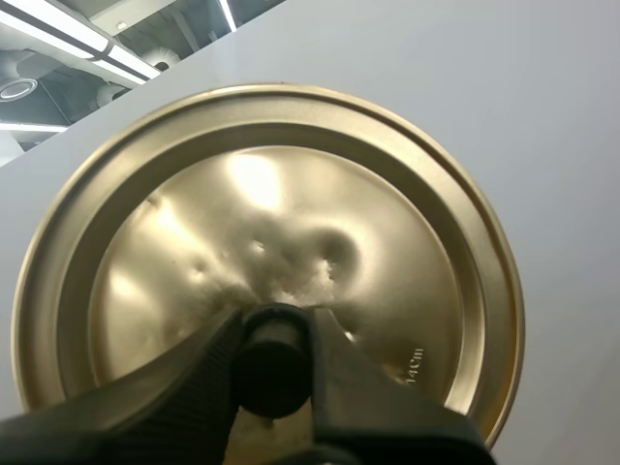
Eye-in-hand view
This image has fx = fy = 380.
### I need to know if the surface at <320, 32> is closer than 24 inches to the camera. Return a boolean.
True

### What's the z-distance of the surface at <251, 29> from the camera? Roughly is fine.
16 inches from the camera.

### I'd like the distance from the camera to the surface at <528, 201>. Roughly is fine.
I'd say 15 inches.

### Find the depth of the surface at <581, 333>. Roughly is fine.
Its depth is about 17 inches.

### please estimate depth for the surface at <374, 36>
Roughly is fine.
The surface at <374, 36> sits about 16 inches away.

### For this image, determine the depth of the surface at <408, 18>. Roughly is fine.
It's roughly 16 inches from the lens.

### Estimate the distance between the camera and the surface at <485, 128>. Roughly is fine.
I'd say 15 inches.

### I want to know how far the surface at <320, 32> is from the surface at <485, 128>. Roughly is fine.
Roughly 8 inches in a straight line.

